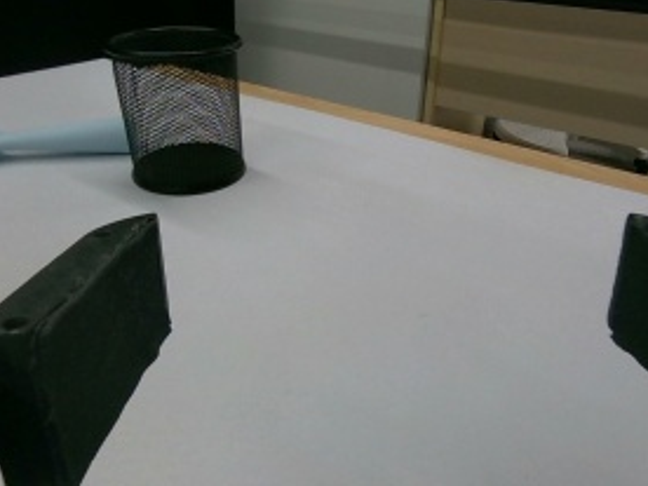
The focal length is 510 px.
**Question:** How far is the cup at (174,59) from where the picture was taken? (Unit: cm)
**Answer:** 31.4

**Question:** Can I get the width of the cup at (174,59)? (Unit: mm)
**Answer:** 75

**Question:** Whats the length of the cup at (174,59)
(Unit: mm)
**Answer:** 124

